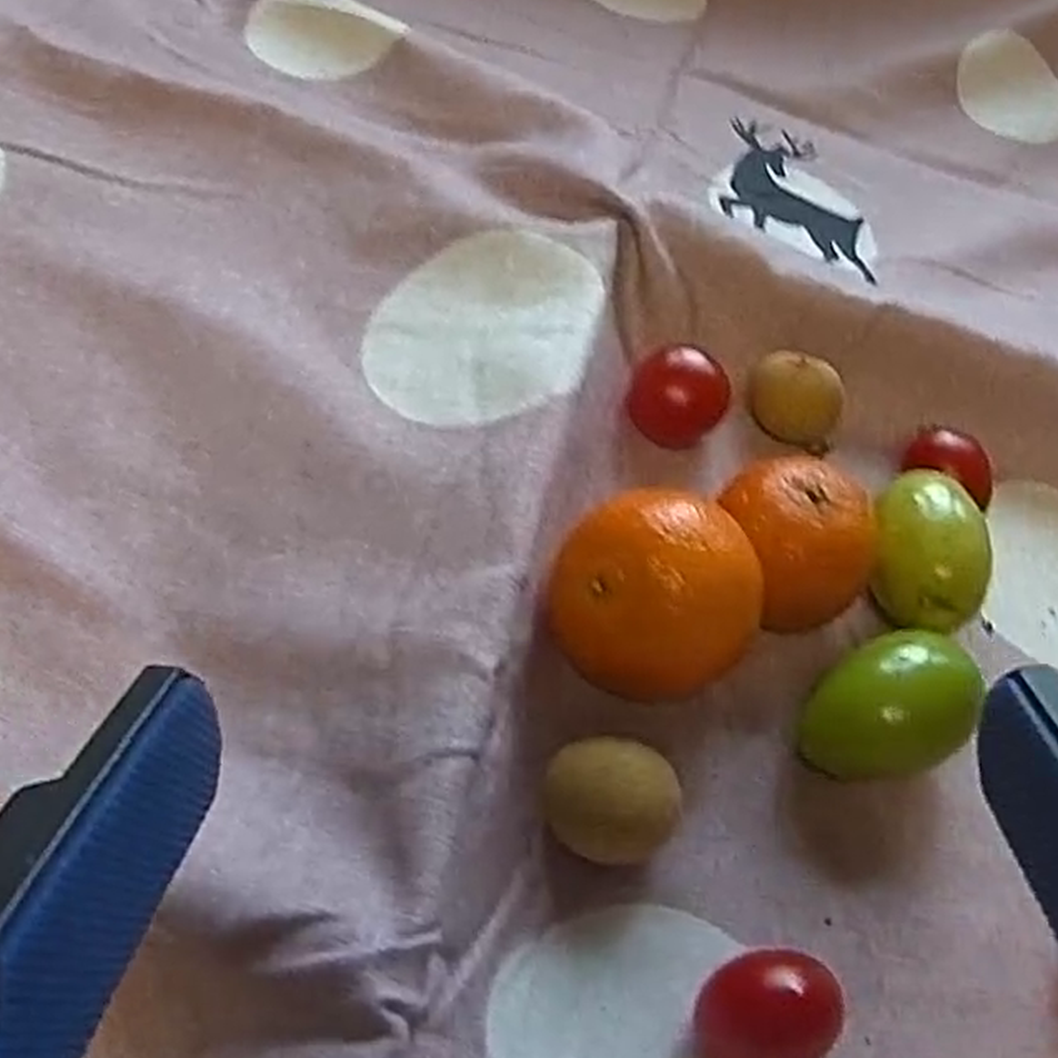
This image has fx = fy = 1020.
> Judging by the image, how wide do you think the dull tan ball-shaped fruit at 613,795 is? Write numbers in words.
Three centimetres
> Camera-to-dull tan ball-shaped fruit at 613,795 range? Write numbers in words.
Eighteen centimetres
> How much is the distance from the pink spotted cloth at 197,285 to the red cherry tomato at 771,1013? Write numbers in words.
Twenty-three centimetres
